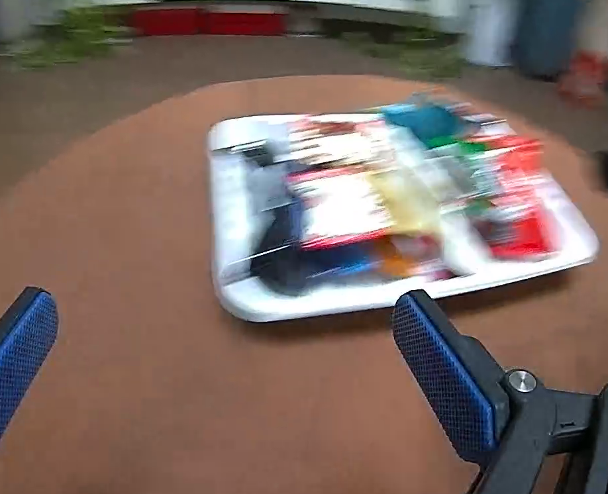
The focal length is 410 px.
[request] How distant is the surface at (15, 483) from the surface at (154, 167)? A rough figure will do.
[reply] In the real scene, the surface at (154, 167) and the surface at (15, 483) are separated by 264 mm, point to point.
[request] How far does the camera sit from the surface at (303, 37)? A rough figure will do.
[reply] The distance between the camera and the surface at (303, 37) comes out to 1834 mm.
[request] Check which of the surface at (510, 236) and the surface at (154, 167) is farther from the camera.
[reply] Of the surface at (510, 236) and the surface at (154, 167), the more distant from the viewpoint is the surface at (154, 167).
[request] Please determine whether the surface at (509, 301) is closer to the camera than the surface at (148, 98). Answer yes or no.
[reply] yes
[request] How far is the surface at (15, 483) from where the picture was taken? A rough figure will do.
[reply] The surface at (15, 483) has a depth from the camera of 144 mm.
